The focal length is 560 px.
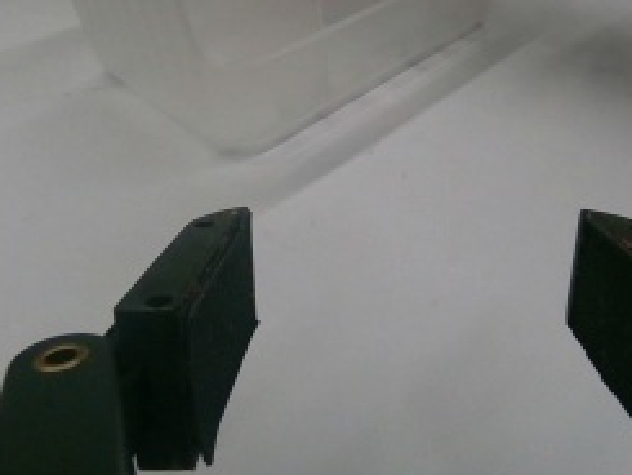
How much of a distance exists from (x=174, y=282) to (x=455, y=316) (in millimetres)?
141

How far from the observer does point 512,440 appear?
0.167m

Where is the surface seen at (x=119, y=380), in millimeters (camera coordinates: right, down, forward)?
(-23, 17, 67)

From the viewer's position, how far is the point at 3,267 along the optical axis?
0.217m

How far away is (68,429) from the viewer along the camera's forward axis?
57 millimetres

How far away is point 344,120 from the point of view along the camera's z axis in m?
0.281

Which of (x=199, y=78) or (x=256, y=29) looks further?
(x=256, y=29)

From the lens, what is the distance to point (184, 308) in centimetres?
7.1

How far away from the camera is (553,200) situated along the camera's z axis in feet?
0.786

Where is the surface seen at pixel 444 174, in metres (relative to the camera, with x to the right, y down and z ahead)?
(0.060, -0.029, 0.252)

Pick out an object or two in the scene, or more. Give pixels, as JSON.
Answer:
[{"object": "clear bin", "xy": [287, 24]}]

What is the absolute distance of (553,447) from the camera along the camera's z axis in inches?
6.48

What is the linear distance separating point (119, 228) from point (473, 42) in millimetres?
239

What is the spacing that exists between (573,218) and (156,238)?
0.173 meters

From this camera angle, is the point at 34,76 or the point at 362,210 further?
the point at 34,76

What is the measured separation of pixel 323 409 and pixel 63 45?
27.6 centimetres

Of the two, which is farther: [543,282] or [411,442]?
[543,282]

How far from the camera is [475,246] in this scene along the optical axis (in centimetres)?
22.1
